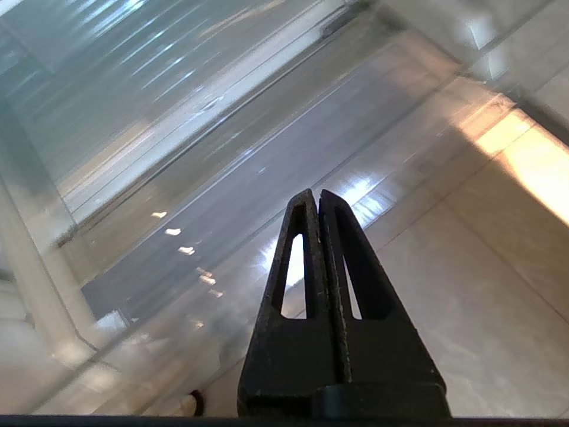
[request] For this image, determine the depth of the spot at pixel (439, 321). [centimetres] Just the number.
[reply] 109.6
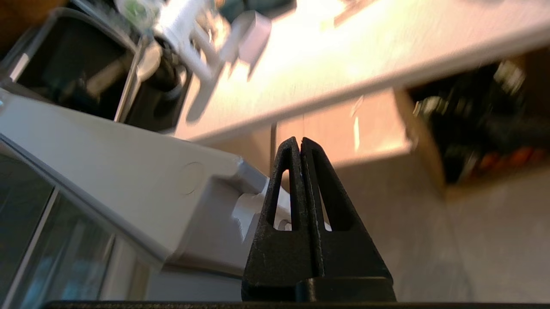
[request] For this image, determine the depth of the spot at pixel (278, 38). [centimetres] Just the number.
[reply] 69.6
